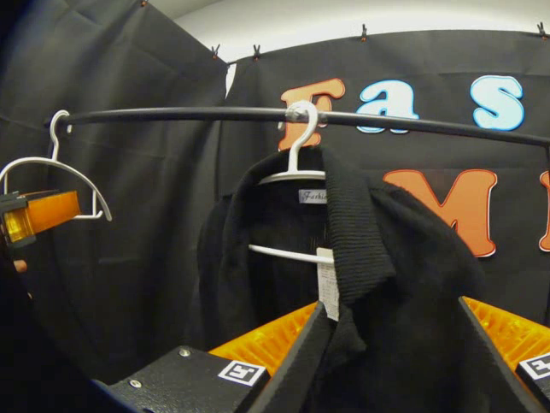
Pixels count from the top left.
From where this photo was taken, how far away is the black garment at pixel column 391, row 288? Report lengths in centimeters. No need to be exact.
21 cm
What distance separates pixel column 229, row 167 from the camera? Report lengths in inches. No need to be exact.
48 in
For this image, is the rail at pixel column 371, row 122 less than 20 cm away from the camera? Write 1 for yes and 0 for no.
0
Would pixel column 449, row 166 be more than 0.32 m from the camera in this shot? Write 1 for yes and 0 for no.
1
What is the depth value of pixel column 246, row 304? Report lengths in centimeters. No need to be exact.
33 cm
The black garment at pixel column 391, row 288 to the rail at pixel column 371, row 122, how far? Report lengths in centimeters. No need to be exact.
23 cm
